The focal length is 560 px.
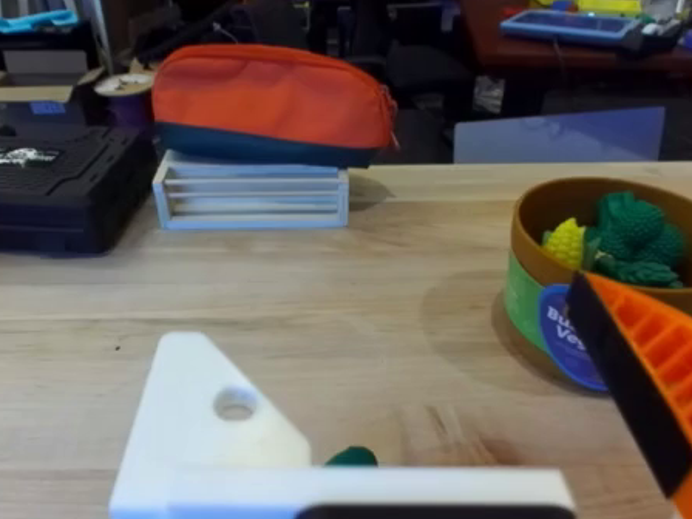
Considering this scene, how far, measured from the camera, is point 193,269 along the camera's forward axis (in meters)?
0.50

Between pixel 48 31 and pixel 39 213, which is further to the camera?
pixel 48 31

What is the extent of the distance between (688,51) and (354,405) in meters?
1.49

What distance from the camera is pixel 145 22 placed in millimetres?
3542

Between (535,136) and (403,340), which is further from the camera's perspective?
(535,136)

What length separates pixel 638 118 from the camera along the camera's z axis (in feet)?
5.40

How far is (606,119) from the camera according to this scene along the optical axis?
1.64 meters

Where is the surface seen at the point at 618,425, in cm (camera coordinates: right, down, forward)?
(17.4, 10.7, 37.1)

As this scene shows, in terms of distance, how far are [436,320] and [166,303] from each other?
220mm

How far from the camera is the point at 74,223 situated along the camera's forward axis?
0.47 metres

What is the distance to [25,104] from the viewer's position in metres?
2.72

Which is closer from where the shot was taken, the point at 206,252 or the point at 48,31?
the point at 206,252

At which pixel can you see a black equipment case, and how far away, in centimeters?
[13, 181], 48.8 centimeters

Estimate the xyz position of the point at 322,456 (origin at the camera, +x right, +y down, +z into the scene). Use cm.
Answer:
(-1.5, 12.1, 34.3)

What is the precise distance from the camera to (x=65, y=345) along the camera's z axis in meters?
0.41

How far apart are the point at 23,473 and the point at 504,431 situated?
297 mm

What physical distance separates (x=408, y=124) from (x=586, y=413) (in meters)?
1.50

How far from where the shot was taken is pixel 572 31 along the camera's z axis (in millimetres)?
1449
